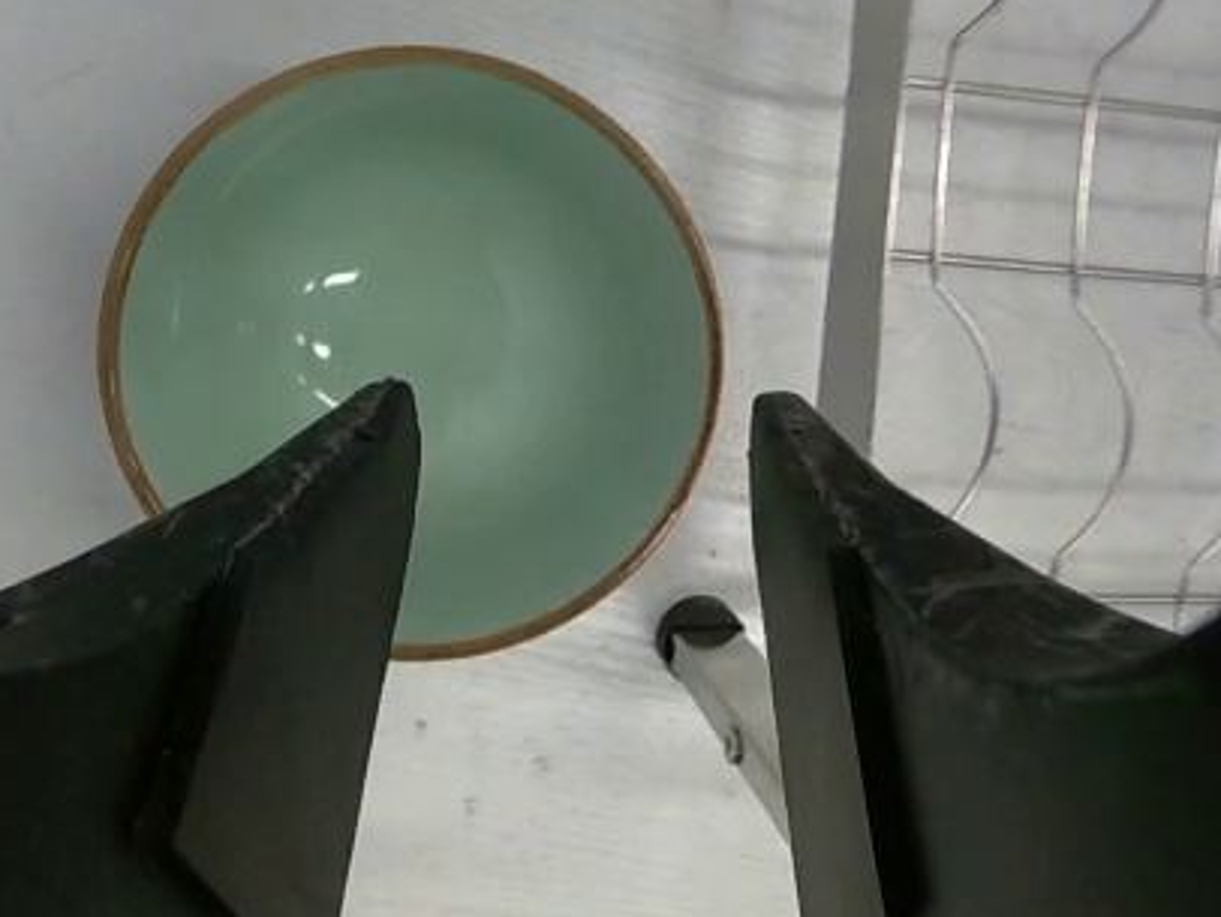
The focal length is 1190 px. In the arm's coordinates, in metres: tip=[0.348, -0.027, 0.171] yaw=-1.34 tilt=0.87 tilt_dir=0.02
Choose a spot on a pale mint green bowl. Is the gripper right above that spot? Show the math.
Pale mint green bowl: pixel (425, 214)
Going straight down, the gripper lands at: (466, 333)
Offset right in the picture ≈ -0.010 m
Offset up in the picture ≈ 0.028 m
Picture right, in the arm's axes = (cos(yaw), sin(yaw)) = (cos(-1.34), sin(-1.34)) = (0.229, -0.973)
Picture up, in the arm's axes = (-sin(yaw), cos(yaw)) = (0.973, 0.229)
Move = offset right * picture right + offset up * picture up = -0.010 * (0.229, -0.973) + 0.028 * (0.973, 0.229) = (0.025, 0.016) m
New position = tip + move = (0.348, -0.027) + (0.025, 0.016) = (0.373, -0.011) m
Distance to move = sqrt(0.025^2 + 0.016^2) = 0.030 m
Lined up (within 0.02 m)? 0.030 >= 0.02, so no
